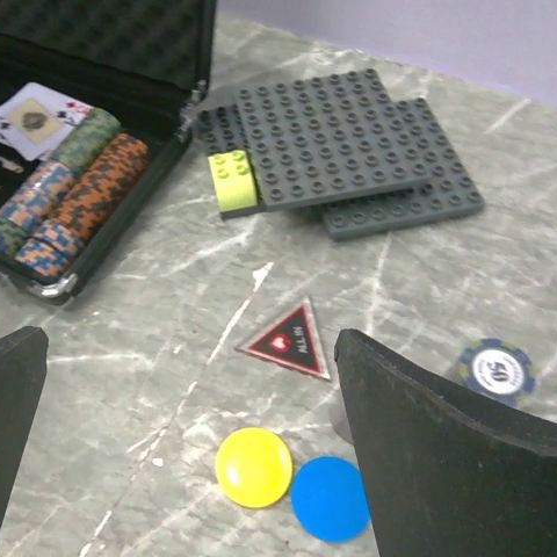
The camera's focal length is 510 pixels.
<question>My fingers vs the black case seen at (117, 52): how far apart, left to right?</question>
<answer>left by 8.2cm</answer>
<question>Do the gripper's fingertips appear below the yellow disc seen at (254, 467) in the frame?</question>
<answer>no</answer>
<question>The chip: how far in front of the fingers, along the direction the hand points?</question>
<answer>6.4cm</answer>
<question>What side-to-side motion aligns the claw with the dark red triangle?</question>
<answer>right by 6.3cm</answer>
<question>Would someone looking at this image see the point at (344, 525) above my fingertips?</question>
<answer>no</answer>
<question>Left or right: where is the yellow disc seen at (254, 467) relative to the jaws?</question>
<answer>right</answer>
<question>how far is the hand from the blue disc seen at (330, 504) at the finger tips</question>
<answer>22.1cm</answer>
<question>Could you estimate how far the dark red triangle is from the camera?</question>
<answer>37.3cm</answer>
